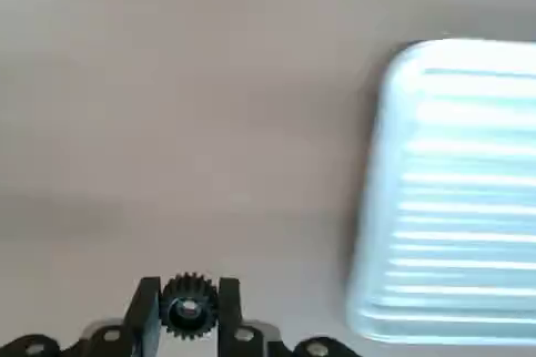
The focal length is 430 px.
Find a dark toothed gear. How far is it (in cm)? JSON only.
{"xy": [188, 302], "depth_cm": 14.9}
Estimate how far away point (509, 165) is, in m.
0.277
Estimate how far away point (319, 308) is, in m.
0.299
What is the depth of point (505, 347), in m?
0.317
